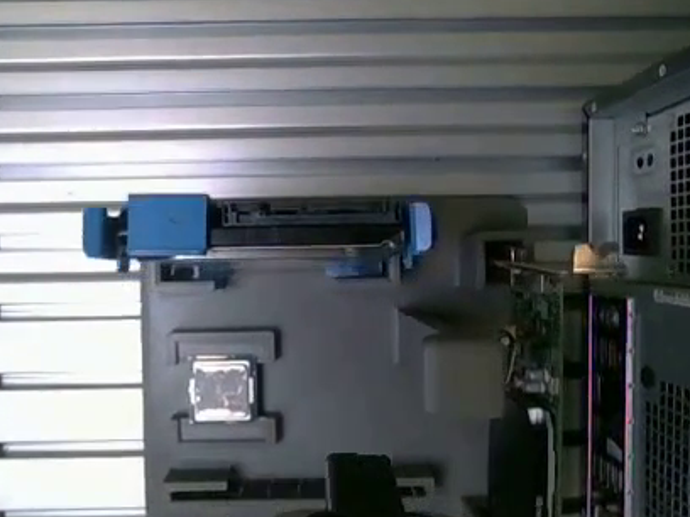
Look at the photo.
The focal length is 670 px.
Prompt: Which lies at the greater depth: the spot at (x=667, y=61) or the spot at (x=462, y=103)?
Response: spot at (x=462, y=103)

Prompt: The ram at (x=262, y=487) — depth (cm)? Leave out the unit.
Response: 36.3

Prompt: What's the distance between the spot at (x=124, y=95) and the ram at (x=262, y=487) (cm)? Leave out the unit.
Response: 23.3

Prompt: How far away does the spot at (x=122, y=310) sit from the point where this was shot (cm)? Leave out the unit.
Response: 37.2

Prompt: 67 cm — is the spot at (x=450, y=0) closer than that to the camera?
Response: Yes.

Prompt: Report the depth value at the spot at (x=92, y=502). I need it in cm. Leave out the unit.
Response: 37.0

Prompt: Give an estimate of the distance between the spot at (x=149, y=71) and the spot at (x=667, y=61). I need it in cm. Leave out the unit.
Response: 26.3

